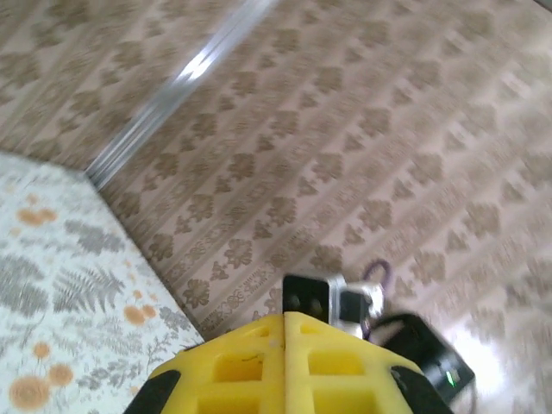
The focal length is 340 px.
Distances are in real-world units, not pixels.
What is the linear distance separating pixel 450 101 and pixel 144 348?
72.6 cm

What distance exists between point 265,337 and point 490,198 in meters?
0.689

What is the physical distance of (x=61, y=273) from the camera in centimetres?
52.1

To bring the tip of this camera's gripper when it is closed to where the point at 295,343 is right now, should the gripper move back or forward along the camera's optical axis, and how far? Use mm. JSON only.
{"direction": "back", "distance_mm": 21}

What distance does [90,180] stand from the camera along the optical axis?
827 mm

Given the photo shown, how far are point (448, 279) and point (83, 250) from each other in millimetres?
679

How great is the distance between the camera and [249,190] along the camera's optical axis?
2.485ft

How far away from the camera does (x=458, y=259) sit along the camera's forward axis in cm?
63.7

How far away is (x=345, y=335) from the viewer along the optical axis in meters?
0.077

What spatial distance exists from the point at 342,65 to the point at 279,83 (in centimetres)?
14.4

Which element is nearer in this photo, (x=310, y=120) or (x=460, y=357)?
(x=460, y=357)

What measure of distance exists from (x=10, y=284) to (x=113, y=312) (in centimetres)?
15.2

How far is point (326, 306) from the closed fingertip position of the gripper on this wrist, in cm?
14.0

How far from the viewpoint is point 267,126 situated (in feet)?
2.501

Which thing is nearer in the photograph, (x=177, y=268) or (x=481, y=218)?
(x=481, y=218)

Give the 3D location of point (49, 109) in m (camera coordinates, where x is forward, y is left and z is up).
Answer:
(0.648, 0.448, 0.192)

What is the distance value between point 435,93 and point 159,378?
750mm

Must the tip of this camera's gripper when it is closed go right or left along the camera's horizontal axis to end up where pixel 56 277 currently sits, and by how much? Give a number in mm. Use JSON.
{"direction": "left", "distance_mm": 341}

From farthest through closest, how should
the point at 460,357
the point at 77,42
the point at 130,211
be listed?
the point at 130,211, the point at 77,42, the point at 460,357

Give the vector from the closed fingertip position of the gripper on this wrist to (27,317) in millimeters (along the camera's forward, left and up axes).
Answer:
(329, 322, -106)

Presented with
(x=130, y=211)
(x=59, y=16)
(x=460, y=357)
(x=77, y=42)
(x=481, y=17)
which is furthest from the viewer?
(x=130, y=211)

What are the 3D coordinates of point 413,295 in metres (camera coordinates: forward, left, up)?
(0.649, -0.261, -0.171)

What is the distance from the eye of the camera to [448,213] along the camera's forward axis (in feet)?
2.131

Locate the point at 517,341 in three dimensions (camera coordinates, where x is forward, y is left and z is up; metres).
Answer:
(0.599, -0.429, -0.242)

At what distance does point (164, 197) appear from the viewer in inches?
31.93

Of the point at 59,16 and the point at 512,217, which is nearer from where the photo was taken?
the point at 59,16

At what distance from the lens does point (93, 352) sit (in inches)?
18.11
